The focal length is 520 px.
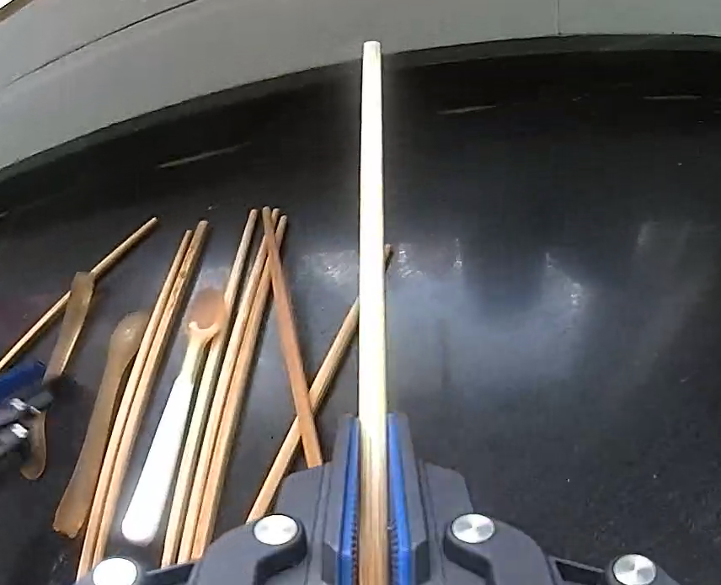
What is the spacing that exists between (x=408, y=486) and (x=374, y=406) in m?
0.03

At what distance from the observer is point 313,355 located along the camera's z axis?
0.849 ft

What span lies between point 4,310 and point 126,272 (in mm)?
135

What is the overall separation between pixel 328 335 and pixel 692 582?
213 mm

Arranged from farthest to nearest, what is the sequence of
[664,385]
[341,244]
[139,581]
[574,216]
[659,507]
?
[341,244]
[574,216]
[664,385]
[659,507]
[139,581]

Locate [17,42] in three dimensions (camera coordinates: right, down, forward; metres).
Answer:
(-0.245, -0.179, 0.276)

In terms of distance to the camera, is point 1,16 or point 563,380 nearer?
point 563,380

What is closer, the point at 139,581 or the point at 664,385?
the point at 139,581

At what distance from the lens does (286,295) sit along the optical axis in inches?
10.91

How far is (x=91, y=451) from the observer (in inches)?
10.18

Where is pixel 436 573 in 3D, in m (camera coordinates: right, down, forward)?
(0.012, 0.046, 0.075)

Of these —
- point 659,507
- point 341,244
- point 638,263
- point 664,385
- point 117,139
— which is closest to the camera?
point 659,507

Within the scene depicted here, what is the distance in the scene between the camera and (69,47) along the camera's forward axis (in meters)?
0.29

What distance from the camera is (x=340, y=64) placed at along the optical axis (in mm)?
312

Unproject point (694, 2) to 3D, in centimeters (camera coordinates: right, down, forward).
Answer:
(20.6, -18.3, 23.5)

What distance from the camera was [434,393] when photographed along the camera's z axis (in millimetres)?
233

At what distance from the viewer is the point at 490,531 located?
0.262ft

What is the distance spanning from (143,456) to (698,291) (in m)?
0.30

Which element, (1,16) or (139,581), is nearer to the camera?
(139,581)

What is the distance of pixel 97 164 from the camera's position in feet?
1.22

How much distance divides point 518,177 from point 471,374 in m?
0.12

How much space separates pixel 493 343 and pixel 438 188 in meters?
0.10

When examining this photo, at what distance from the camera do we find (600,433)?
0.668 ft
